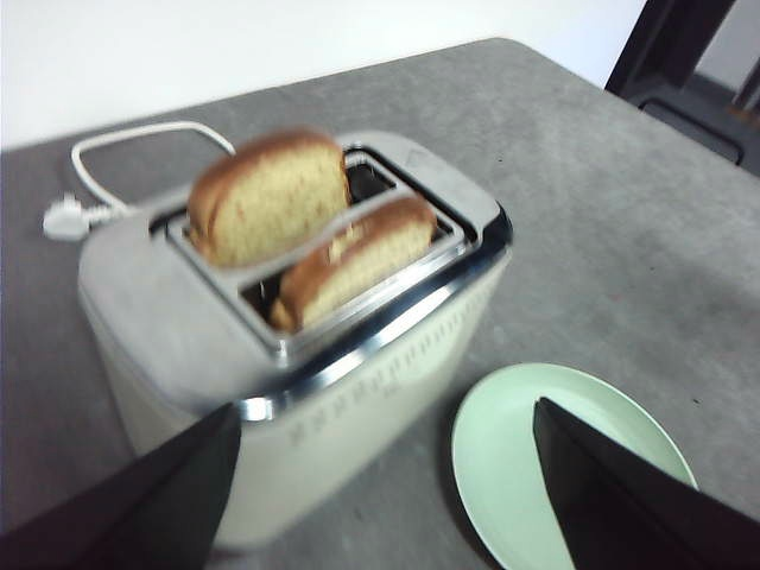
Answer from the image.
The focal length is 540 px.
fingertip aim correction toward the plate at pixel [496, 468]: 86 mm right; 220 mm down
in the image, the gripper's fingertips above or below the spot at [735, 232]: below
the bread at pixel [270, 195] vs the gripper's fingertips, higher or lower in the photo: higher
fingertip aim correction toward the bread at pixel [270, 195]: 69 mm left; 12 mm up
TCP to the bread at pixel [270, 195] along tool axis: 201 mm
